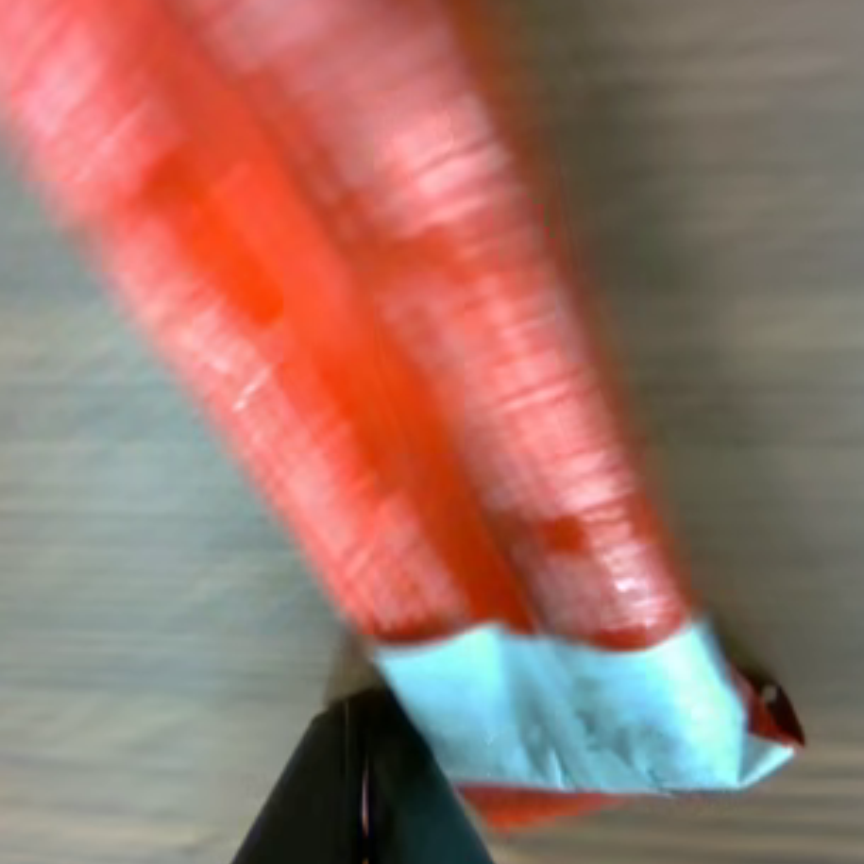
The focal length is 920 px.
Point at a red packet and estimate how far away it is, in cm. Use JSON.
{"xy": [225, 63], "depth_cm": 5.8}
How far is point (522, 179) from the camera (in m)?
0.060
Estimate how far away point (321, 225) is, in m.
0.063
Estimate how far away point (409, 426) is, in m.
0.070
